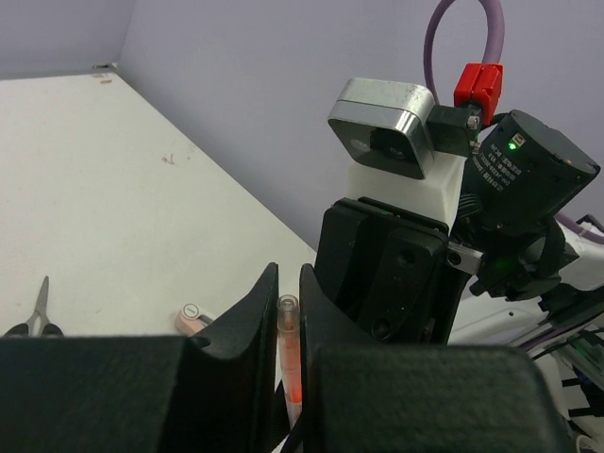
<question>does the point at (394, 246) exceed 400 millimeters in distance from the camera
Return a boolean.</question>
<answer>False</answer>
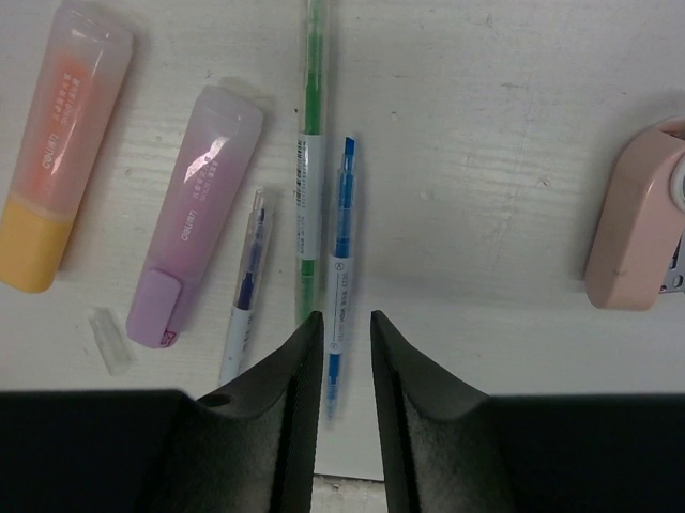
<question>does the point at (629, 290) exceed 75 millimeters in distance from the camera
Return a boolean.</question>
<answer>True</answer>
